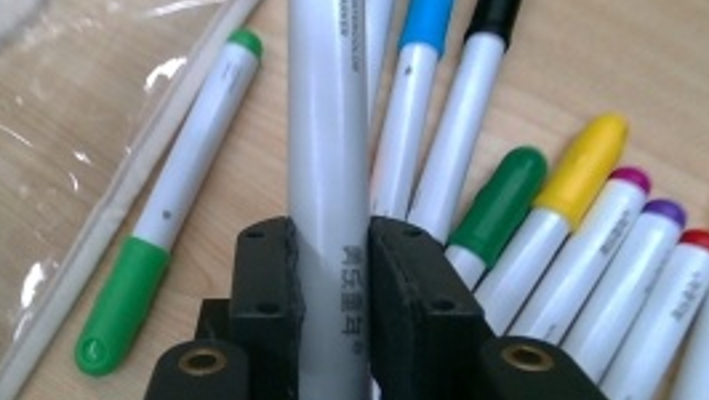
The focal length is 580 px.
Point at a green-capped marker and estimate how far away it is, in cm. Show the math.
Pixel: (129, 292)
Edges: (91, 371), (253, 32)
Size in pixels = sqrt((253 - 91)^2 + (371 - 32)^2) = 376 px
Real size: about 13.4 cm
Distance = focal length * real size / size in pixels = 580 * 13.4 / 376 = 20.7 cm
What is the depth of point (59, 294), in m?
0.20
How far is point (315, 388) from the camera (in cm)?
9.9
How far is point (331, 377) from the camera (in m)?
0.10
